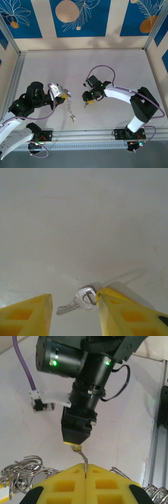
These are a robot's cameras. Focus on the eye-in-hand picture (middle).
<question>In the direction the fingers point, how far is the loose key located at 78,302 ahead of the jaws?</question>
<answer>34 millimeters from the fingertips.</answer>
